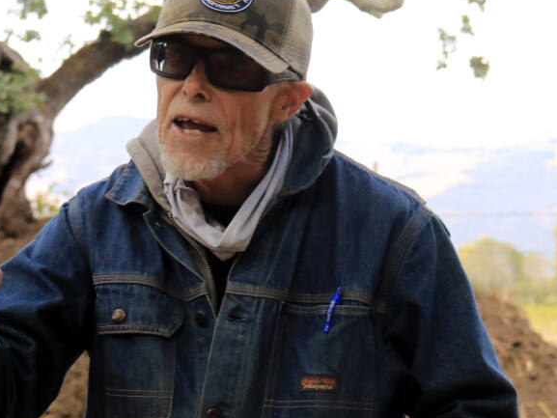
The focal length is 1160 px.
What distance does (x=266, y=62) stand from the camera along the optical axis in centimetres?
257

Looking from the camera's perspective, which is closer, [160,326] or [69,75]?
[160,326]

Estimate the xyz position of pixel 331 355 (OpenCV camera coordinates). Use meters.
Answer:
(0.11, 0.31, 2.45)

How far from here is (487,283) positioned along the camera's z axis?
13661 mm

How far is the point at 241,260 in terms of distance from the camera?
2514 mm

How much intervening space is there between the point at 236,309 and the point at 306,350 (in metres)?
0.17

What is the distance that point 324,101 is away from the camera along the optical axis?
2.92 metres

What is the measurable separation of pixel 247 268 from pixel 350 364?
0.99 feet

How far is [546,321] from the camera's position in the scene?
13.7 m

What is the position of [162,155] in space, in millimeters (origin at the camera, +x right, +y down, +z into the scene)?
(-261, -119, 2614)

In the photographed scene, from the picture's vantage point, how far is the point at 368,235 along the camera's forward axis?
2567 mm

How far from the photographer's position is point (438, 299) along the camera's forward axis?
257cm

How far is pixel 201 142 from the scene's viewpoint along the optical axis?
259 cm

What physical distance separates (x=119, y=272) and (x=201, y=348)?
10.2 inches

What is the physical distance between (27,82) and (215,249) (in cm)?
982

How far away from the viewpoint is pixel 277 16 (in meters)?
2.62

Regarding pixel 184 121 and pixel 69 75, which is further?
pixel 69 75

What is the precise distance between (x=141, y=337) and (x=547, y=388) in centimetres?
915

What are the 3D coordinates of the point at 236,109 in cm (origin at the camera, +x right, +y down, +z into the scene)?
(-9, -22, 261)

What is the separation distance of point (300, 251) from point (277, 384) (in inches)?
12.1

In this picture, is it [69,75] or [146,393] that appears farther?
[69,75]
